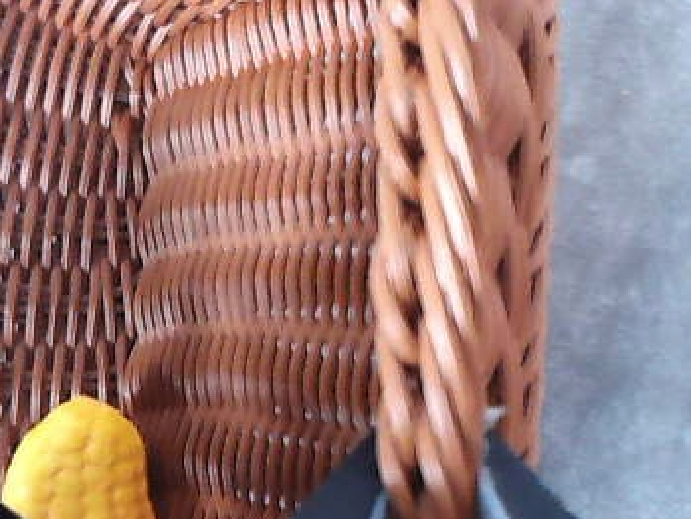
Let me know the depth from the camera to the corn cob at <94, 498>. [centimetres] ~23.3 centimetres
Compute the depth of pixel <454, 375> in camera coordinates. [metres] ~0.105 metres
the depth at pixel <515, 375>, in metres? ~0.141 metres
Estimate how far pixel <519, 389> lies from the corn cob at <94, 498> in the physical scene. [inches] ~5.2 inches
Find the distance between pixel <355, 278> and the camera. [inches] ~8.5 inches
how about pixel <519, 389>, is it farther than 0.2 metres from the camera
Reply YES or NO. NO
